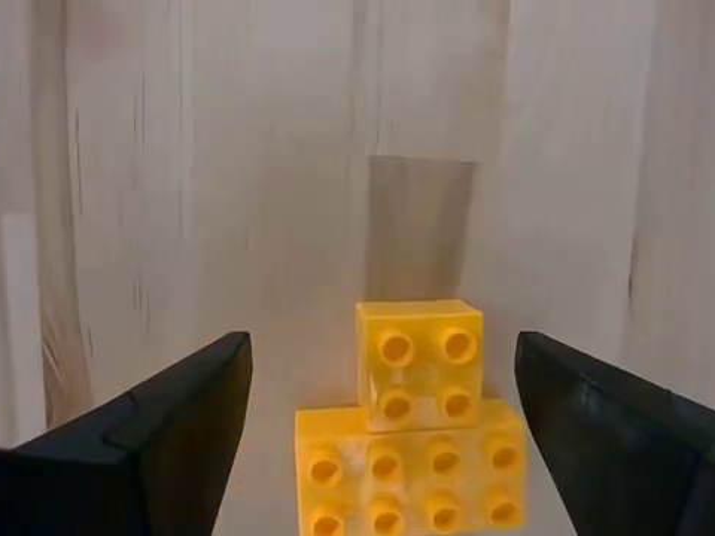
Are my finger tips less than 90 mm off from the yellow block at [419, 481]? yes
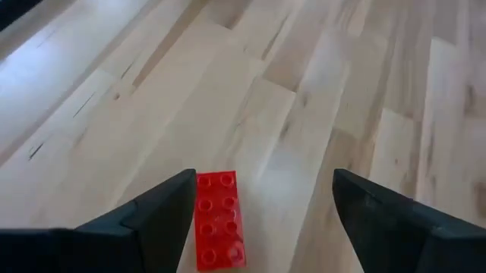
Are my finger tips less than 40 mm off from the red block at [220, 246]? no
